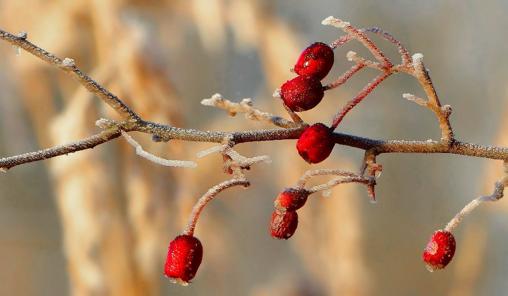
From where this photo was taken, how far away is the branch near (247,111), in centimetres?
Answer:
15.0 cm
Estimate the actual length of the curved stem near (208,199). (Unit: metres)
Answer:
0.016 m
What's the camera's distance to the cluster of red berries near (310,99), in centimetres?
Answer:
14.8 cm
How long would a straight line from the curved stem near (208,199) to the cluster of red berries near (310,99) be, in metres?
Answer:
0.029 m
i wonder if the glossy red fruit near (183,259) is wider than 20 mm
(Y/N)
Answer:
N
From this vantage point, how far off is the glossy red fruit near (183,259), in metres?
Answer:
0.147 m
